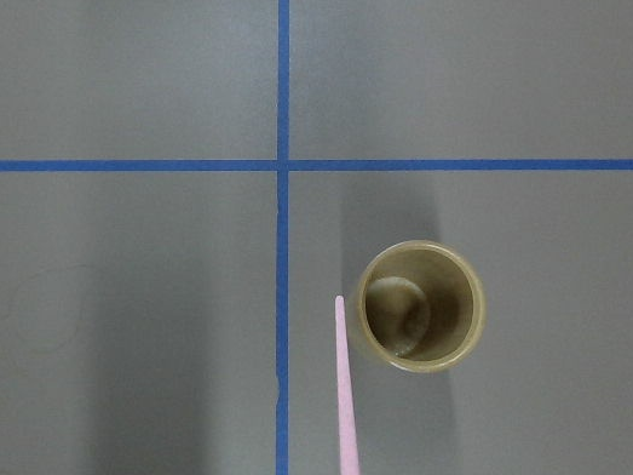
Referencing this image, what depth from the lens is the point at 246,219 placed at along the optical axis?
19.08 inches

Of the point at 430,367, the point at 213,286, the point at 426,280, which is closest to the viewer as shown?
the point at 430,367

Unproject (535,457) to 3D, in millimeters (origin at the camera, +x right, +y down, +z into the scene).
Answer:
(177, 178, 454)

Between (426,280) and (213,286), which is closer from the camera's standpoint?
(426,280)

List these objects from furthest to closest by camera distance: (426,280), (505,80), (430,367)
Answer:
(505,80), (426,280), (430,367)

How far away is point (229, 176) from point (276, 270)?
0.094 meters

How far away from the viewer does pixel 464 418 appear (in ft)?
1.502

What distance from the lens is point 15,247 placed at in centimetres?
47.5

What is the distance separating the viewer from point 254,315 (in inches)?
18.48

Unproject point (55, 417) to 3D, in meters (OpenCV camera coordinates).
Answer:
(-0.211, 0.145, 0.449)

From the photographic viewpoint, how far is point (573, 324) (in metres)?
0.475

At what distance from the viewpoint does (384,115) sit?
506 millimetres

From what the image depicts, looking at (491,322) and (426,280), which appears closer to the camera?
(426,280)

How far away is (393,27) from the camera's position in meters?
0.523

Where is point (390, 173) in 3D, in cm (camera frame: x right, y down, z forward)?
(6.5, -5.6, 49.6)

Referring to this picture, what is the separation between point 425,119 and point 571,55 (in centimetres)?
15.2

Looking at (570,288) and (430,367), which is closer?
(430,367)

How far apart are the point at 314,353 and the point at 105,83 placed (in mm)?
305

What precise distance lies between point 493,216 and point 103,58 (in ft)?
1.240

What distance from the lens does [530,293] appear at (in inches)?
18.85

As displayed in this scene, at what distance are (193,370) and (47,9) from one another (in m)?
0.359

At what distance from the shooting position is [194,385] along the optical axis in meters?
0.457

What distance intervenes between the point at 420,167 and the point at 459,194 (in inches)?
1.62
